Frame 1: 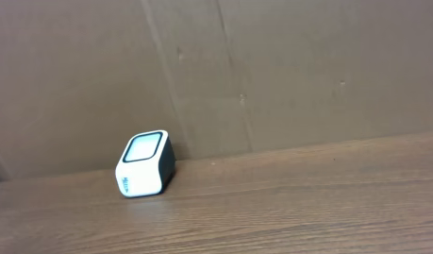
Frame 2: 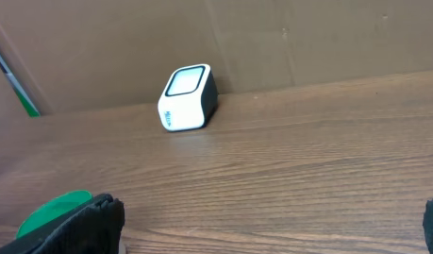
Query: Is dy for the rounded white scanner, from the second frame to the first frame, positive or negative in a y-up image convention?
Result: Negative
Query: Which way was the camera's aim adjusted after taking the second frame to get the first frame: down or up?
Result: Up
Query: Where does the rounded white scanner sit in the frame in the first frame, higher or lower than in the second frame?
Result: Lower
